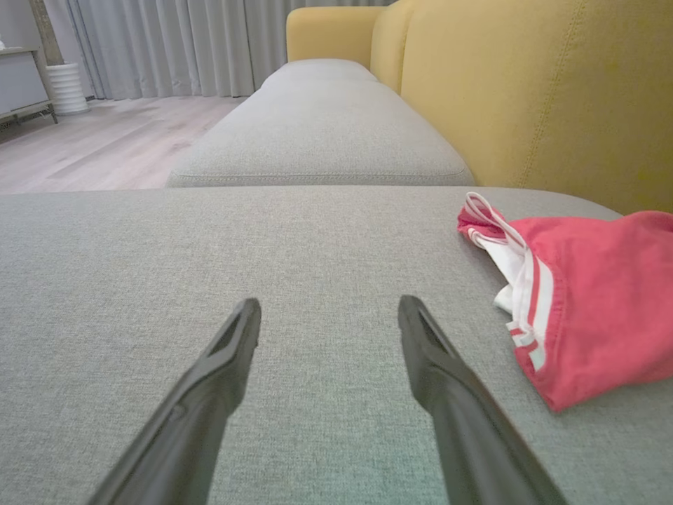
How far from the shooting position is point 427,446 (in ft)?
0.495

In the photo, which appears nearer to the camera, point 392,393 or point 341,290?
point 392,393

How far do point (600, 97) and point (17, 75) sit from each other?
3159mm

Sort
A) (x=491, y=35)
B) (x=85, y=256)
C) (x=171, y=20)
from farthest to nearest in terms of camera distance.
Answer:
(x=171, y=20), (x=491, y=35), (x=85, y=256)

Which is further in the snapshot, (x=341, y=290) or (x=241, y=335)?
(x=341, y=290)

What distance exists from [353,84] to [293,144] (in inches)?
30.73

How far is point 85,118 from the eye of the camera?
2687 millimetres

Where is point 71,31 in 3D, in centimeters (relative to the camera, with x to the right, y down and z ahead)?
(-244.6, -204.6, 315.5)

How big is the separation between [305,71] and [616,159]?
1522 millimetres

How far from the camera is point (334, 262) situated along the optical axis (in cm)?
26.3

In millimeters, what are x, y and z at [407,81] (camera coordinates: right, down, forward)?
(267, -642, 1360)

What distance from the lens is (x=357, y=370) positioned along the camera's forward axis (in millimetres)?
181

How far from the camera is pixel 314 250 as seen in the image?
276 millimetres

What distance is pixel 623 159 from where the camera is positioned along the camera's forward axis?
1.734 ft

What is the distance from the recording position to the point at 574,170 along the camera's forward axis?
21.40 inches

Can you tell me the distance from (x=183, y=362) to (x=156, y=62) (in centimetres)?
409.5

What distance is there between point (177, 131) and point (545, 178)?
231.6 cm

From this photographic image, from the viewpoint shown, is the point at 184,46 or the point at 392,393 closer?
the point at 392,393

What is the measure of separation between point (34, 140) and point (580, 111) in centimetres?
286.4

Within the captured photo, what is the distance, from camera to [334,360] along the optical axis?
0.610 feet

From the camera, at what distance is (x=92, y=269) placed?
248 mm

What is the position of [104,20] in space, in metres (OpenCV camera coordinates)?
(-2.144, -2.143, 3.183)

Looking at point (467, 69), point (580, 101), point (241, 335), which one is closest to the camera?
point (241, 335)
